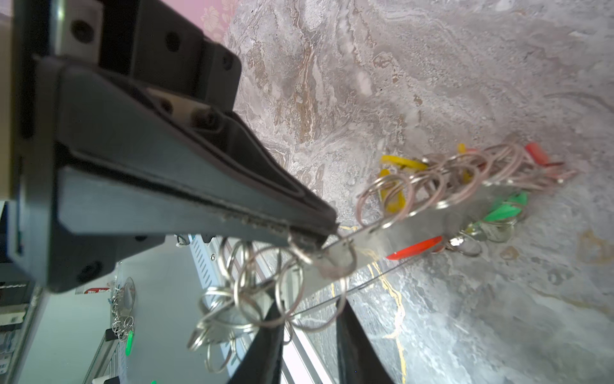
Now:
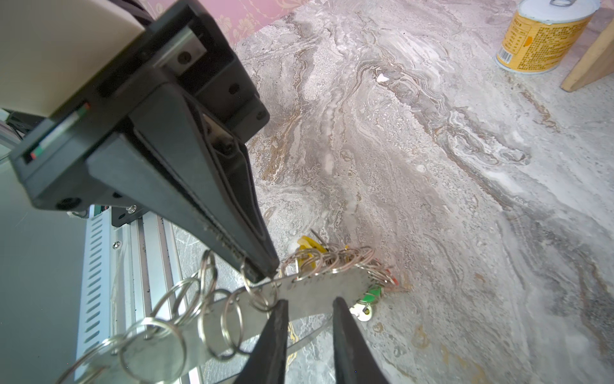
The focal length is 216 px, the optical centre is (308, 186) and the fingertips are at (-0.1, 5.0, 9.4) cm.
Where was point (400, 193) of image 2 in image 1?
[480, 60]
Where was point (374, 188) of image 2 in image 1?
[436, 77]
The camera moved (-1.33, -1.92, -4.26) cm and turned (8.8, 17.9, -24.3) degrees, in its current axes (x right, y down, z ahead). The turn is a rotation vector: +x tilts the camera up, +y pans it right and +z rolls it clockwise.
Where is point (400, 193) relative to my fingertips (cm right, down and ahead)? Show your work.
Same point in image 1: (480, 60)
Lens distortion: small, but non-square pixels can throw off triangulation
Depth by eye: about 25.2 cm
Right of the camera = (x - centre x) * depth / focal length = (400 - 308) * 25.2 / 216 = 10.7 cm
Down from the camera = (y - centre y) * depth / focal length = (193 - 186) * 25.2 / 216 = 0.8 cm
From the fingertips = (right, down, depth) - fingertips = (10.7, 0.8, 25.2) - (-0.1, 5.0, 9.4) = (10.8, -4.2, 15.8) cm
If I closed now, would that point be between the fingertips? no
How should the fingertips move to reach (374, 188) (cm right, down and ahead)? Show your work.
Same point in image 1: (436, 77)
Lens distortion: small, but non-square pixels can throw off triangulation
Depth by eye: about 26.3 cm
Right of the camera = (x - centre x) * depth / focal length = (374 - 308) * 26.3 / 216 = 8.0 cm
Down from the camera = (y - centre y) * depth / focal length = (188 - 186) * 26.3 / 216 = 0.2 cm
From the fingertips = (right, down, depth) - fingertips = (8.0, 0.2, 26.3) - (-0.1, 5.0, 9.4) = (8.1, -4.8, 16.9) cm
If I closed now, would that point be between the fingertips? no
